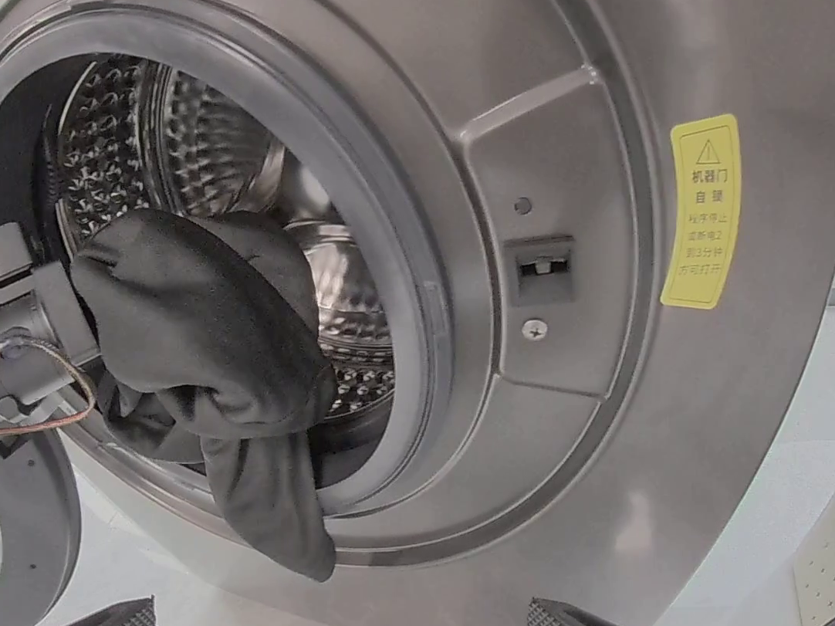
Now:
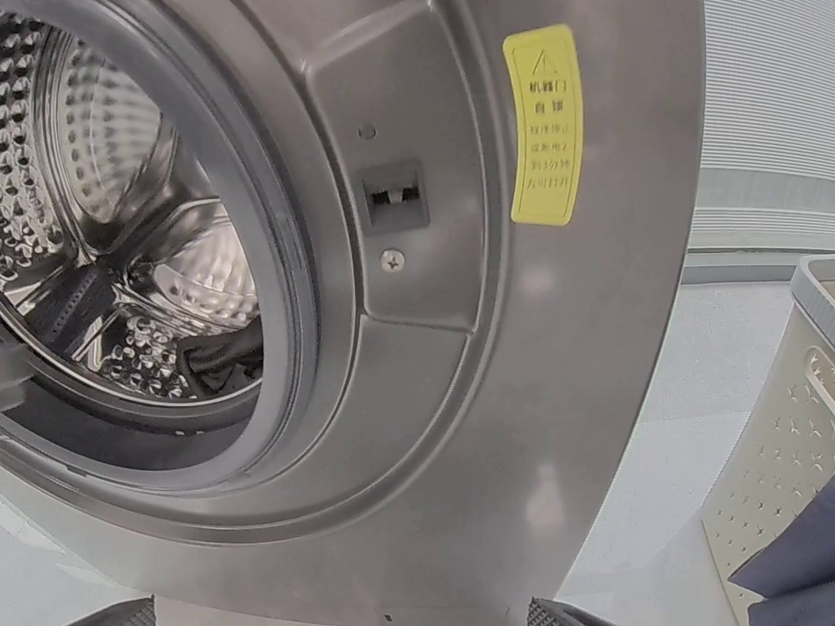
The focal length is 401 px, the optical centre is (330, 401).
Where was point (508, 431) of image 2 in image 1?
[624, 490]
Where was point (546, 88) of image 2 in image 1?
[708, 178]
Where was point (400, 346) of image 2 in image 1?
[531, 406]
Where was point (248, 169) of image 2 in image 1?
[398, 233]
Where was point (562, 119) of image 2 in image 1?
[721, 208]
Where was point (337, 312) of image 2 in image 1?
[472, 371]
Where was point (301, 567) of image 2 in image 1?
[393, 590]
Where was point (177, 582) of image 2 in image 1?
[261, 586]
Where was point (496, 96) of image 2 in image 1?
[658, 179]
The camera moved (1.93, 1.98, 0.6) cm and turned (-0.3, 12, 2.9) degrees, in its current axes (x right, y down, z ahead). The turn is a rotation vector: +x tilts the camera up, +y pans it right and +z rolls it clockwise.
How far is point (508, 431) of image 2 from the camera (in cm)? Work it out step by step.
Match in image 1: (624, 490)
Lens distortion: too large to triangulate
Depth by eye ≈ 17.2 cm
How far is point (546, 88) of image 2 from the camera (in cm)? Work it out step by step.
Match in image 1: (708, 178)
Lens distortion: too large to triangulate
Depth by eye ≈ 8.0 cm
